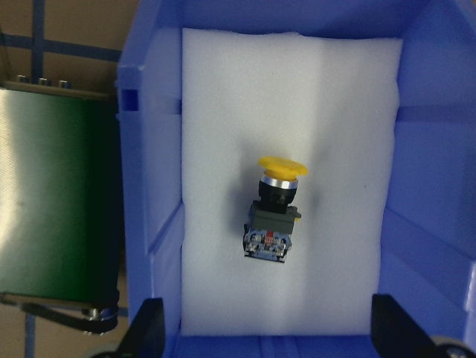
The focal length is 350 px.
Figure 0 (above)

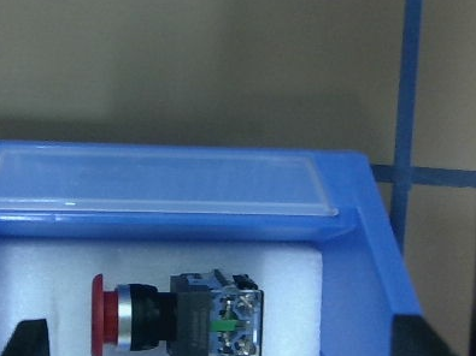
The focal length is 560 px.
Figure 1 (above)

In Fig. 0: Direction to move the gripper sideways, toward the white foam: right.
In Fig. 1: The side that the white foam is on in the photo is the left.
